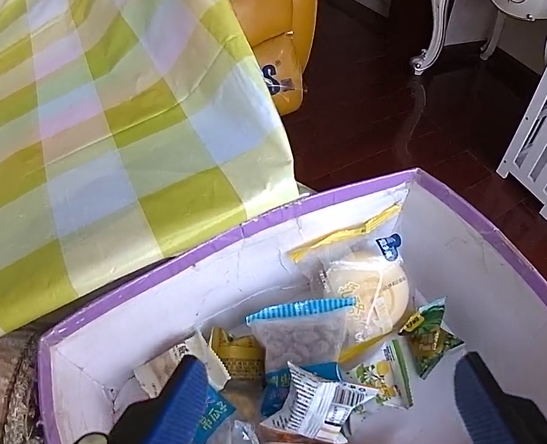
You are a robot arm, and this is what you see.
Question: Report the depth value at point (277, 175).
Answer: 25.9 cm.

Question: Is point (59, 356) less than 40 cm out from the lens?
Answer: Yes.

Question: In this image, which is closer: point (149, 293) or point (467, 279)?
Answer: Point (149, 293).

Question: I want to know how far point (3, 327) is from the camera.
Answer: 20.3 cm.

